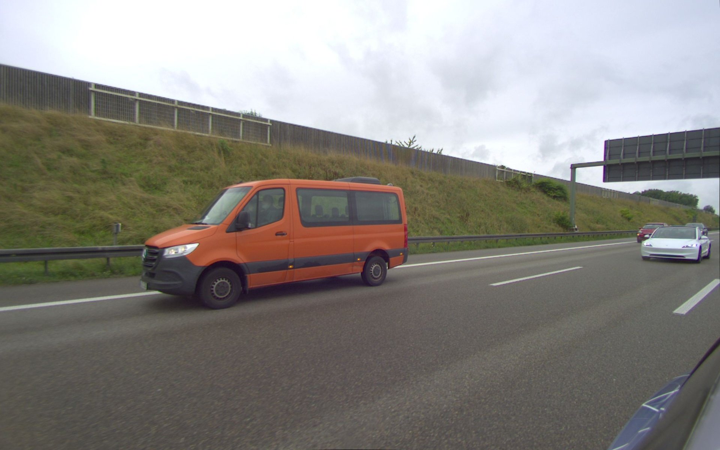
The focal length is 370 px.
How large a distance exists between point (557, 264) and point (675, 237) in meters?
6.45

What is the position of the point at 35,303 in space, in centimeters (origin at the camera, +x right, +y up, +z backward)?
(-565, -140, -659)

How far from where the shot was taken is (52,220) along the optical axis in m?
12.8

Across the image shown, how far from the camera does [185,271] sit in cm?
680

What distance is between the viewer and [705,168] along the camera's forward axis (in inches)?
1302

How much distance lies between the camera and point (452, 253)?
17.6 meters

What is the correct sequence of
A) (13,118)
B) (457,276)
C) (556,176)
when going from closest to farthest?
(457,276) → (13,118) → (556,176)

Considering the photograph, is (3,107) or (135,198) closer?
(135,198)

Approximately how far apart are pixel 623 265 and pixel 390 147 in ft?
78.8

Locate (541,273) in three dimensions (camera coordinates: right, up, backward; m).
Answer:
(5.40, -1.47, -10.80)

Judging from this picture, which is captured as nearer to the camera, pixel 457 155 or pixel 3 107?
pixel 3 107

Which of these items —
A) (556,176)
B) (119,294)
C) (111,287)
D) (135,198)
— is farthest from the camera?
(556,176)

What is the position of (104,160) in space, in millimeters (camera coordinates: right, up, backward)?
(-10850, 2499, -16098)

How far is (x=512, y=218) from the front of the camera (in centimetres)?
3461

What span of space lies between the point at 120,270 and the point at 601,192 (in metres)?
83.8

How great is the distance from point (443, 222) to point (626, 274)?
56.6ft

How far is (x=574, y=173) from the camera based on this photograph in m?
40.4

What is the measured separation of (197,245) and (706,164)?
43.4 m

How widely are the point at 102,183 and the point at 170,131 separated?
6.21 meters

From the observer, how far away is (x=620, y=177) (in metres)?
37.9

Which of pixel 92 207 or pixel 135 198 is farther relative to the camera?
pixel 135 198

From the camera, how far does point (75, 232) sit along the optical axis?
42.4ft

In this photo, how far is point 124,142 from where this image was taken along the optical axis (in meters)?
18.9
